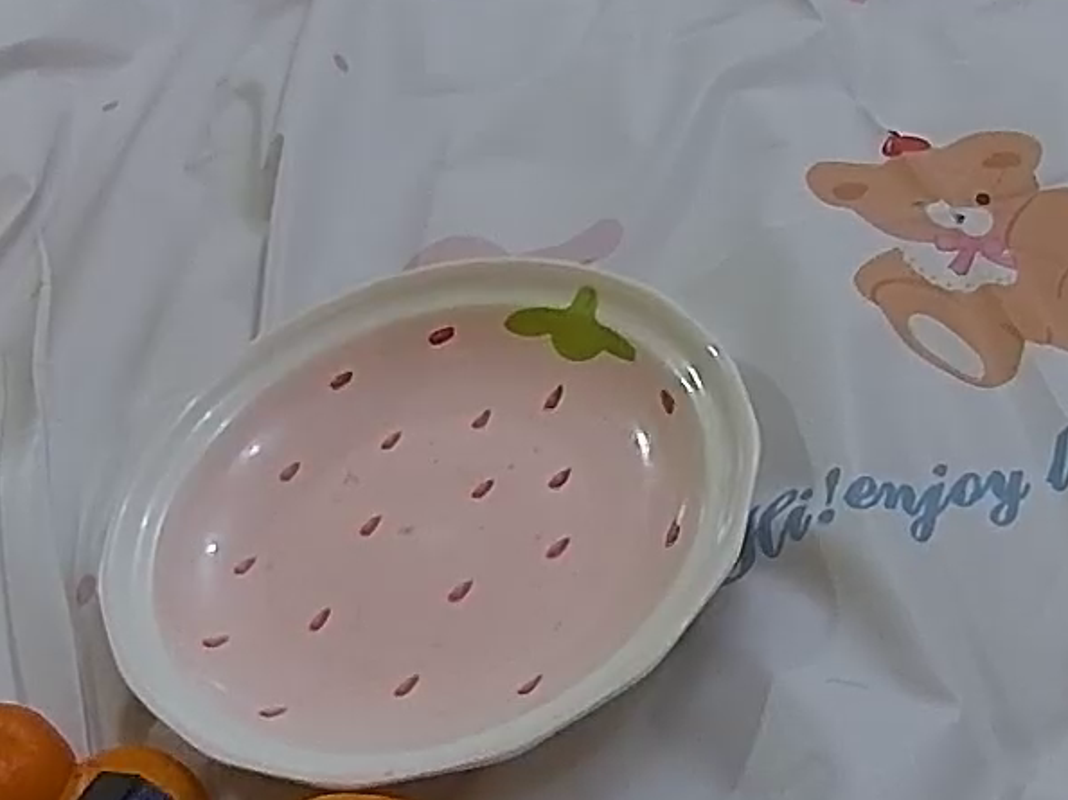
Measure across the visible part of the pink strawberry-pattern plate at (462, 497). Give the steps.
Real span ≈ 19.6 cm
Edges: (124, 676), (735, 370)
Span in pixels = √((735 − 124)² + (676 − 370)²) = 683 px
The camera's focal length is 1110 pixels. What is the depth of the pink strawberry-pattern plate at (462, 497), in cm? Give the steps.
Distance = focal length × real span ÷ span in pixels = 1110 × 19.6 ÷ 683 = 31.9 cm
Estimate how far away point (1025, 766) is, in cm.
24.2
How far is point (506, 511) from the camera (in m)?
0.335
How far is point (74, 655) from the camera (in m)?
0.304
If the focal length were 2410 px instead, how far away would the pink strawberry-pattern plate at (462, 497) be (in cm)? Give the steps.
Distance = focal length × real span ÷ span in pixels = 2410 × 19.6 ÷ 683 = 69.2 cm
